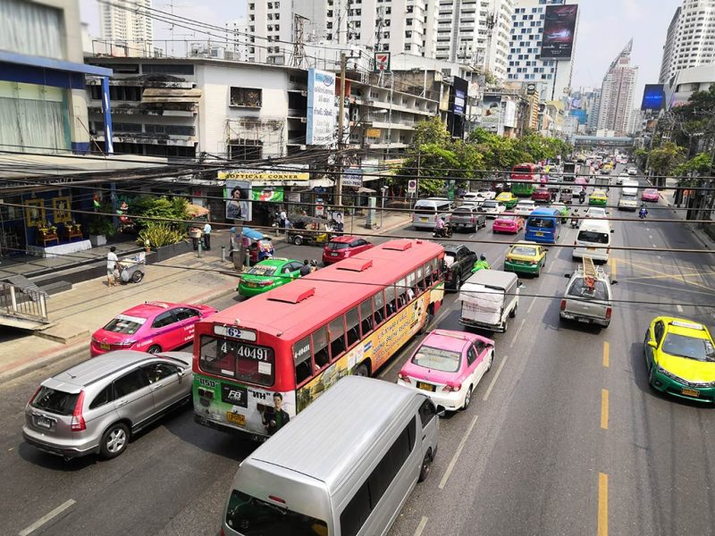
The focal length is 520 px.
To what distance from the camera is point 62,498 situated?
9.03m

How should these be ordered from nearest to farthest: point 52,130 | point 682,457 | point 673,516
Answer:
1. point 673,516
2. point 682,457
3. point 52,130

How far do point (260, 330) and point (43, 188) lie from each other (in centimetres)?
1305

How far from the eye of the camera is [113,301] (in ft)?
65.6

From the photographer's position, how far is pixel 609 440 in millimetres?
11297

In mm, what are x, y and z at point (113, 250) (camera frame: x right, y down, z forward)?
(-10614, -760, 22562)

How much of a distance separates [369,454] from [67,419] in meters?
5.91

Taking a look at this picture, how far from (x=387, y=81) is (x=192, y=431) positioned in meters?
58.4

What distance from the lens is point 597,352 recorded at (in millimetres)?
16562

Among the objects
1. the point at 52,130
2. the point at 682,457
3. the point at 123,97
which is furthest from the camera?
the point at 123,97

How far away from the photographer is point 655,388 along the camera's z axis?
1355cm

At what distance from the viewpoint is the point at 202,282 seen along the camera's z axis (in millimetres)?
23422

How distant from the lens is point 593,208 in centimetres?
4122

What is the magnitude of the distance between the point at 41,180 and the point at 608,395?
2130 cm

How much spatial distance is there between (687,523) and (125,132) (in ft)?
141

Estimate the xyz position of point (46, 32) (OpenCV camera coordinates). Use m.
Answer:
(-5.05, -3.82, 8.39)

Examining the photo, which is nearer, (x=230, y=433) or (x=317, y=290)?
(x=230, y=433)

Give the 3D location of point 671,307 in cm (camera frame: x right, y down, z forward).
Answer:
(1328, 168, 2189)

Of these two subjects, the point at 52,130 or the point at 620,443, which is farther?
the point at 52,130

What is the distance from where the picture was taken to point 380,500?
7.61 meters

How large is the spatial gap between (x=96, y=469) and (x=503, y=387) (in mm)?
9744

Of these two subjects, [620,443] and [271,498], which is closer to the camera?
[271,498]

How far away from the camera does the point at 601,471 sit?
10188 mm
